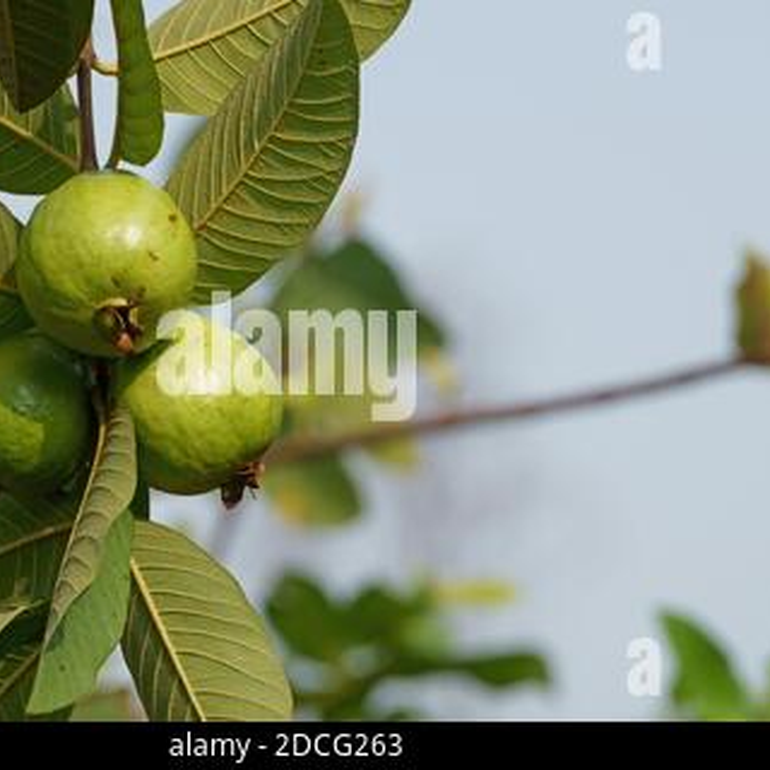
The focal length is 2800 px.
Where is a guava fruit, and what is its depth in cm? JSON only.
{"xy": [107, 263], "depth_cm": 88.8}
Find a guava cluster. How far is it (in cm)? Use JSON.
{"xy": [114, 357], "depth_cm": 93.2}
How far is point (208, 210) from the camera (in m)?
0.930
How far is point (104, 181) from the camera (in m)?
0.900
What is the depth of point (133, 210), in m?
0.891
